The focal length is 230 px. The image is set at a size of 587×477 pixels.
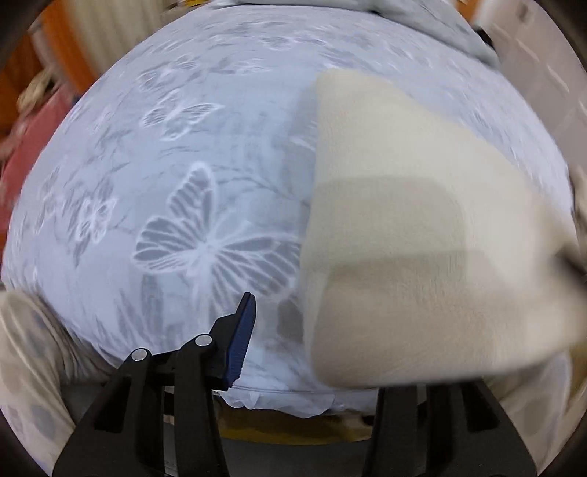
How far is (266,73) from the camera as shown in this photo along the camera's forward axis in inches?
10.34

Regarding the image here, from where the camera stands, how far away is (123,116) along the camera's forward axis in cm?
23.2

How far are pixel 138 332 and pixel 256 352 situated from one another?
0.103m

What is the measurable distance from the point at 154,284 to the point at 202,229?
61 mm

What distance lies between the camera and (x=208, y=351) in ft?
0.228

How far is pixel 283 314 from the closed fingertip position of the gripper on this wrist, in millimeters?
30

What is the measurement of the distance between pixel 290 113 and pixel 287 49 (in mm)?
220

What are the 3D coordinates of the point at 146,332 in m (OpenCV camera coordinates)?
(-0.119, 0.077, 0.143)

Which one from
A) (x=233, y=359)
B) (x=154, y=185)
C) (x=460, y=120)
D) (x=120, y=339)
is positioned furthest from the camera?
(x=460, y=120)

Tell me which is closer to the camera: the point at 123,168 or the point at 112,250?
the point at 112,250

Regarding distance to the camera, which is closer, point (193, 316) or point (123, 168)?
point (193, 316)

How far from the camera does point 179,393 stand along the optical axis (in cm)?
4.9

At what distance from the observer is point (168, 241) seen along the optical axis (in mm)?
168

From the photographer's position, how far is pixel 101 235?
6.56 inches

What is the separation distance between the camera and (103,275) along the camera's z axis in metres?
0.153

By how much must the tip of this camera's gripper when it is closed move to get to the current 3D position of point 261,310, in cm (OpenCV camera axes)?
(-2.2, 1.6, 2.3)

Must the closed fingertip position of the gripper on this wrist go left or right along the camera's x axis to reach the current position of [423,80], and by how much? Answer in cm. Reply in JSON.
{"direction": "right", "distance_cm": 25.0}

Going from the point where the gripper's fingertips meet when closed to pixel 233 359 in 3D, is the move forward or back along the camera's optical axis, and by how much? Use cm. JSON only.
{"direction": "back", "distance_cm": 5.9}

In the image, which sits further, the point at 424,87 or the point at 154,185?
the point at 424,87

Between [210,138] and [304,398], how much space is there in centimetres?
25.7

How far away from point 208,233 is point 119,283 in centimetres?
9.8

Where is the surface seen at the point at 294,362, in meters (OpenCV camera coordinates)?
(0.001, 0.089, 0.144)

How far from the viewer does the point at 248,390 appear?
143 millimetres

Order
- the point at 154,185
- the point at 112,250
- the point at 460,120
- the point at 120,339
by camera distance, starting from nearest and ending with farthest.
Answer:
the point at 120,339, the point at 112,250, the point at 154,185, the point at 460,120

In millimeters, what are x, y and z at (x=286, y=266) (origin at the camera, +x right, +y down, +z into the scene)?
(-5, 21, 165)

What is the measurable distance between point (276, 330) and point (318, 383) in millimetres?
53

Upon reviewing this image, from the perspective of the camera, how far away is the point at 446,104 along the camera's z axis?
0.271m
